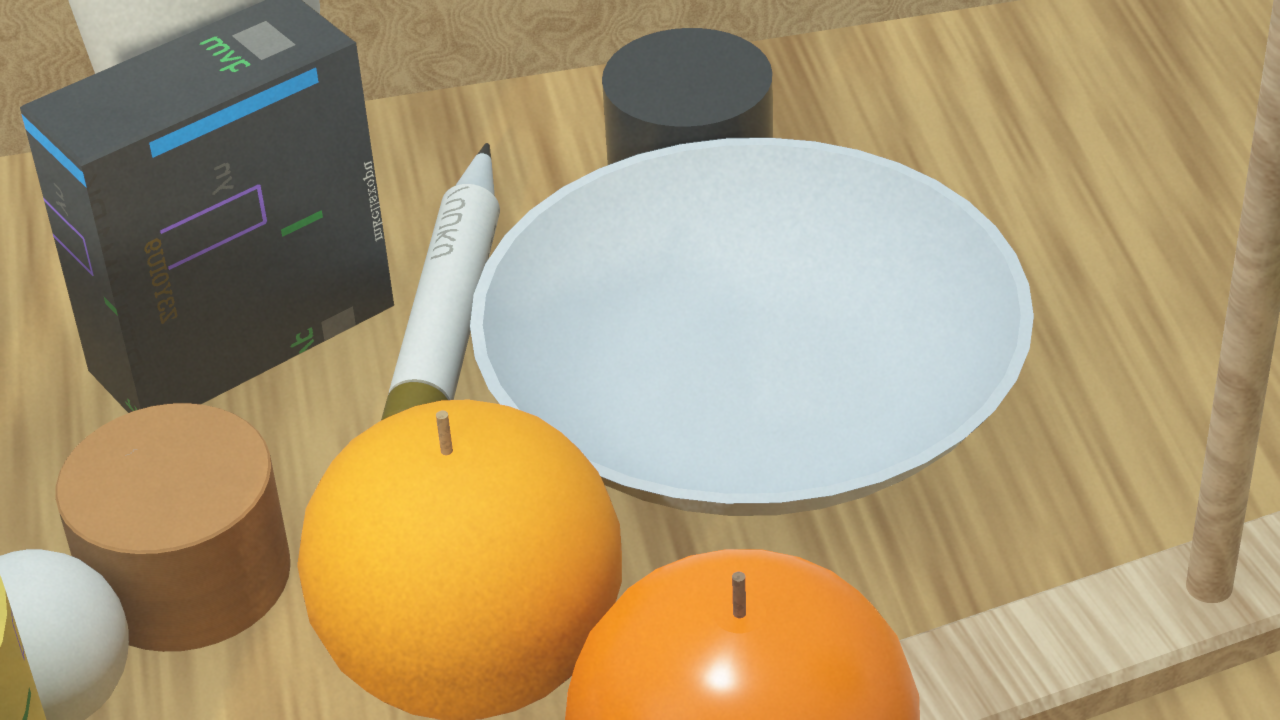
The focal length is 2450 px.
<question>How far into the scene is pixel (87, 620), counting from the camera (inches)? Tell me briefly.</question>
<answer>20.3 inches from the camera.</answer>
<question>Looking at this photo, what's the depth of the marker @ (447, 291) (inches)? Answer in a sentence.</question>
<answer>It's roughly 24.3 inches from the lens.</answer>
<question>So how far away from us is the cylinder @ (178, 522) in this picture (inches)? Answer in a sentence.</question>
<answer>It's 21.0 inches away.</answer>
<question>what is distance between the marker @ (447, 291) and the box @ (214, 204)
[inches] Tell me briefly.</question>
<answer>About 2.6 inches, straight-line.</answer>
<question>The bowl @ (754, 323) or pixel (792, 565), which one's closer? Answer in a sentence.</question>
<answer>It's pixel (792, 565).</answer>
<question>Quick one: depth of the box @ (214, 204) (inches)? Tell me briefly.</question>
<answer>22.8 inches, roughly.</answer>
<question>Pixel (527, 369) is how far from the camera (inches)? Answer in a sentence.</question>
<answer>The depth is 23.3 inches.</answer>
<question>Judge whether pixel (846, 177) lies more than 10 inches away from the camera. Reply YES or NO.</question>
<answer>YES.</answer>
